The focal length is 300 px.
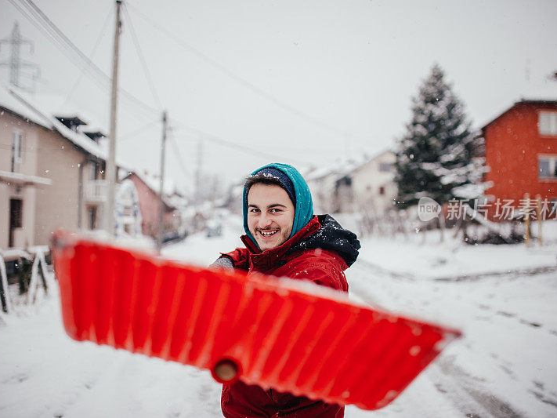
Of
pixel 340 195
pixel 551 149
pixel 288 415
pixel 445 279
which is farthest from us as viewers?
pixel 340 195

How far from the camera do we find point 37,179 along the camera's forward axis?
3725 mm

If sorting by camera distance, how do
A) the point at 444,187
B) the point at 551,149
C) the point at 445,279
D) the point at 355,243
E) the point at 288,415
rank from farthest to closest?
the point at 444,187
the point at 551,149
the point at 445,279
the point at 355,243
the point at 288,415

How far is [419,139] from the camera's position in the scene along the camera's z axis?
1753 centimetres

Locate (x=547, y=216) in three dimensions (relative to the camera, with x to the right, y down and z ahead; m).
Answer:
(9.43, 0.28, 10.41)

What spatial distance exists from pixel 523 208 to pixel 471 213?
192 cm

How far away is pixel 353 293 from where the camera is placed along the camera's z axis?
7.53 metres

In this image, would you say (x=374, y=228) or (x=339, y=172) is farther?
(x=339, y=172)

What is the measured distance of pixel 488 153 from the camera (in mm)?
15809

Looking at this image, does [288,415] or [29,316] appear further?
[29,316]

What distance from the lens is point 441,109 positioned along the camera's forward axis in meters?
17.3

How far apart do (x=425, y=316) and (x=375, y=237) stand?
19.4m

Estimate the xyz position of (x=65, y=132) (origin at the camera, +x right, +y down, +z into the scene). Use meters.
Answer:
(-2.79, -0.99, 3.88)

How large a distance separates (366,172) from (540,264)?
26736 millimetres

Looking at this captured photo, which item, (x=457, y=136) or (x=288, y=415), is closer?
(x=288, y=415)

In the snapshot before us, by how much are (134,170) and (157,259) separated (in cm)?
1077

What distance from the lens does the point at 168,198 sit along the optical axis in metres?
33.7

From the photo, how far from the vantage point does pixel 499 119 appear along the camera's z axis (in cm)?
1575

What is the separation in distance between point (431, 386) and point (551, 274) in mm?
7848

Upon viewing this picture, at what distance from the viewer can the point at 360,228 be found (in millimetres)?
20182

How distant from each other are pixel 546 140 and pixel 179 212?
3457cm

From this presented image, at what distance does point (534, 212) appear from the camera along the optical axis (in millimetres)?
10250

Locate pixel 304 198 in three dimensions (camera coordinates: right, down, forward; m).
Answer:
(0.13, -0.05, 1.45)
